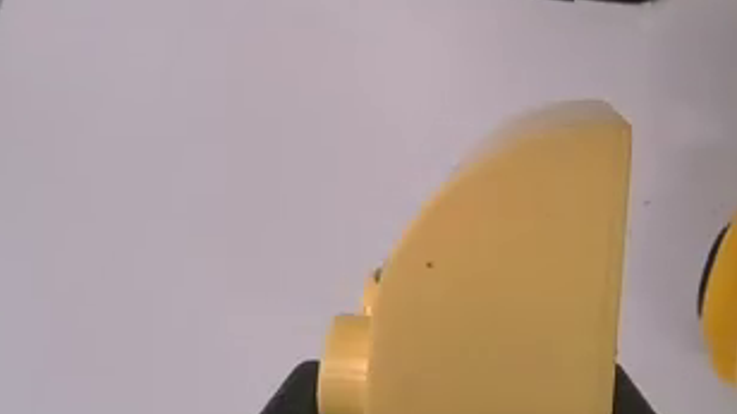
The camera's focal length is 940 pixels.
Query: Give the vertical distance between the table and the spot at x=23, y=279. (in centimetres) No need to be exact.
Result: Approximately 0cm
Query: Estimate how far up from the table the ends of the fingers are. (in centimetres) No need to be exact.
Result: Approximately 16cm
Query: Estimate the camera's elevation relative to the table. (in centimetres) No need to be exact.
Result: Approximately 24cm
